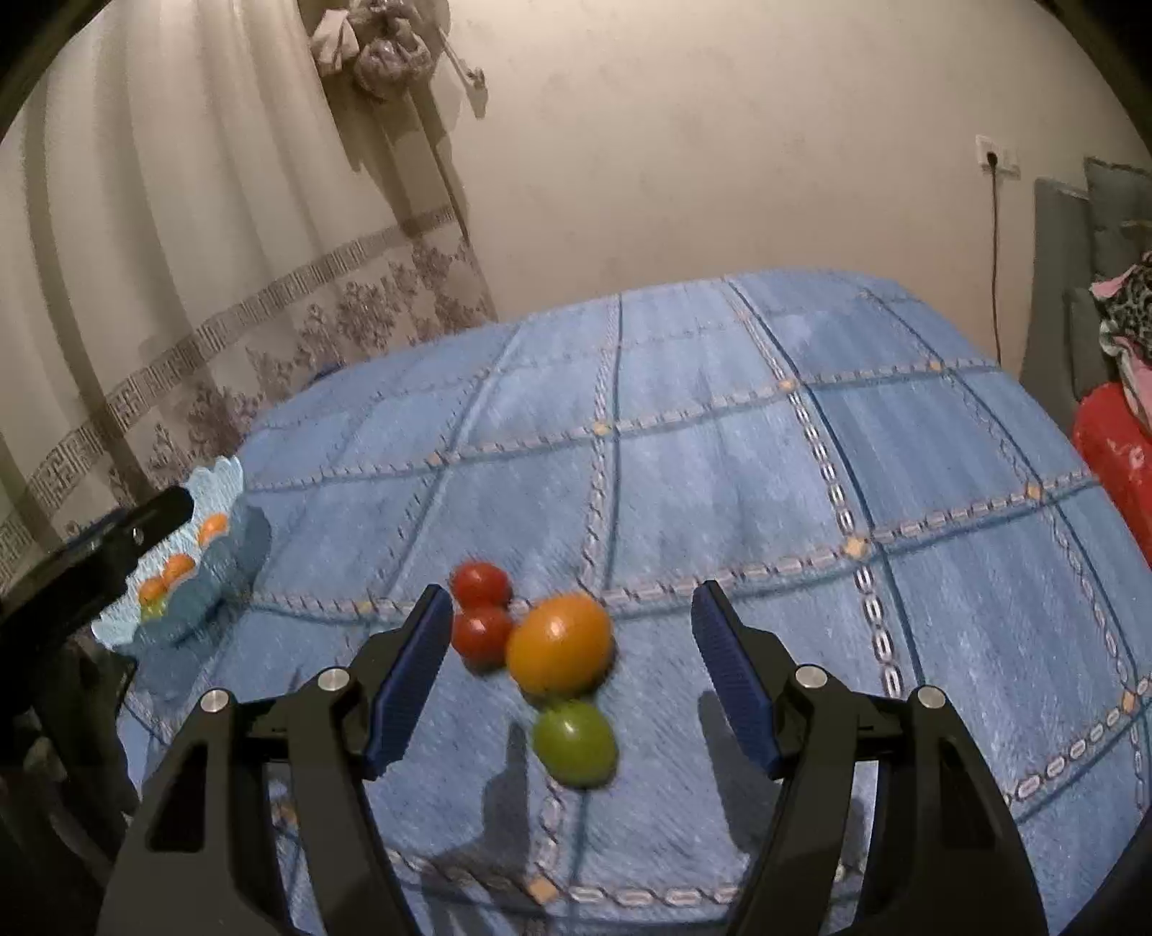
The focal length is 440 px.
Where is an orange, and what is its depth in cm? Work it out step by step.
Position in the image: (561, 648)
Edge pixels: (507, 644), (613, 644)
Size in the image = 613 − 507 = 106 px
Physical size ≈ 3.9 cm
Depth = focal length × physical size ÷ size in the image = 440 × 3.9 ÷ 106 = 16.2 cm
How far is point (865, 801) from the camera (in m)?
0.091
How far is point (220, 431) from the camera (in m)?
0.488
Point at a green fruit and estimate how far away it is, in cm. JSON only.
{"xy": [574, 742], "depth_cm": 12.6}
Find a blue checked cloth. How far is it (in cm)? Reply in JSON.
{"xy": [798, 440], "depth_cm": 22.3}
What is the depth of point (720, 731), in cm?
13.3
